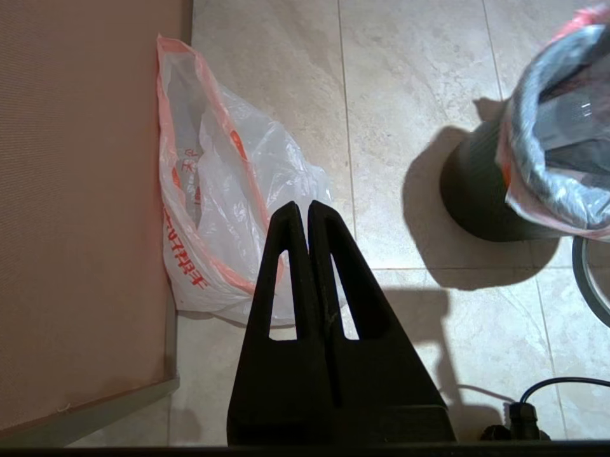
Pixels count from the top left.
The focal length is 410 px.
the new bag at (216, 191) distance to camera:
56 cm
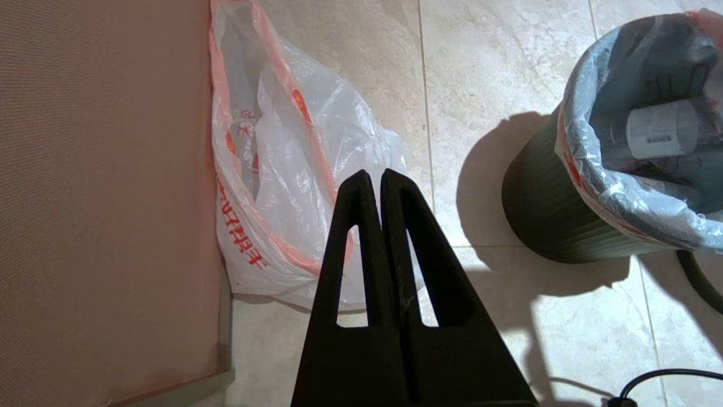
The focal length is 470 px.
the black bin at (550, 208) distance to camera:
59 cm
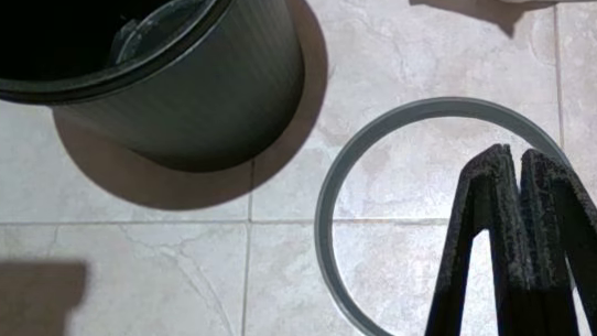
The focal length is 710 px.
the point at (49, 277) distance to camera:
75 cm
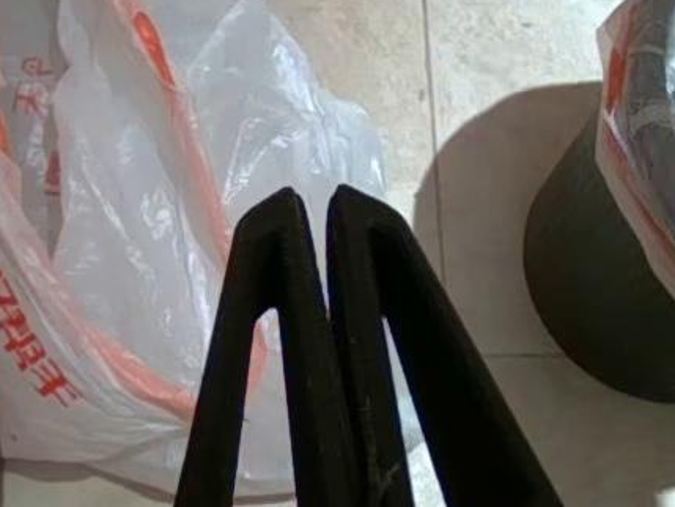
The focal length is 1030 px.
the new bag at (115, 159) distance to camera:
57 cm
